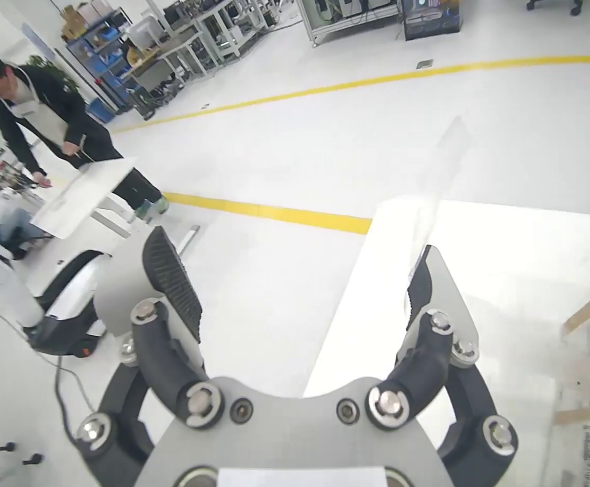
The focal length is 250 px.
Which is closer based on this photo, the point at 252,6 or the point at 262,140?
the point at 262,140

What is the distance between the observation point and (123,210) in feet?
4.814

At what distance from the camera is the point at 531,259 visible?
0.395m

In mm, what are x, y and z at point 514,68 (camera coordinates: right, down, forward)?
(1430, -1133, 1450)

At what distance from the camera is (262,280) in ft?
4.543

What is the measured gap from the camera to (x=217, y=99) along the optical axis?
326.3 centimetres

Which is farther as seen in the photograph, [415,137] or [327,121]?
[327,121]

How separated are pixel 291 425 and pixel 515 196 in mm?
1427

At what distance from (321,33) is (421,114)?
2.069m

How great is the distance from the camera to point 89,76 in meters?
4.343

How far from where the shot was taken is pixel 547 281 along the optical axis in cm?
37.1

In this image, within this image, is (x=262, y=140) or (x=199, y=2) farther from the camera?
(x=199, y=2)

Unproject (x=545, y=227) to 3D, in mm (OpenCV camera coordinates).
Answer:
(442, -28, 410)

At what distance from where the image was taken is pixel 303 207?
1.548m

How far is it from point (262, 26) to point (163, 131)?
258.9 cm

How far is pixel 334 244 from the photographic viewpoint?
4.316 ft

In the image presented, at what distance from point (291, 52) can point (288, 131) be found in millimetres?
1850
